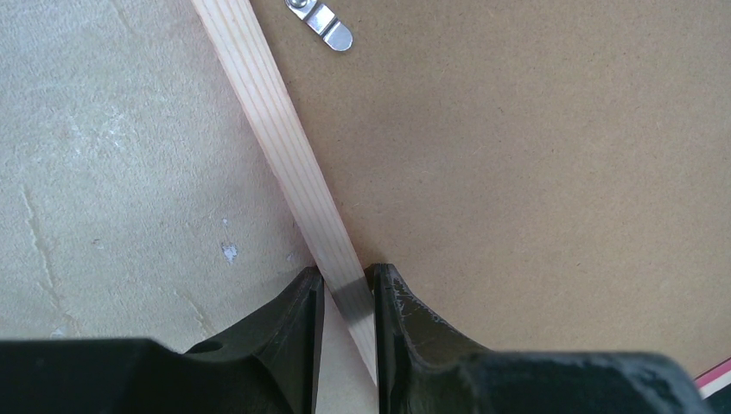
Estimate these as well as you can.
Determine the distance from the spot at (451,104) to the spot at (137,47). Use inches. Straight line: 4 in.
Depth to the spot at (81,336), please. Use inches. The depth is 5 in.
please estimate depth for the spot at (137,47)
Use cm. Around 11 cm.
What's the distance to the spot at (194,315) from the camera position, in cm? Estimated at 15 cm.
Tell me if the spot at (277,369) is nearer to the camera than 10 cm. Yes
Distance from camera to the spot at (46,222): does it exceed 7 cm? Yes
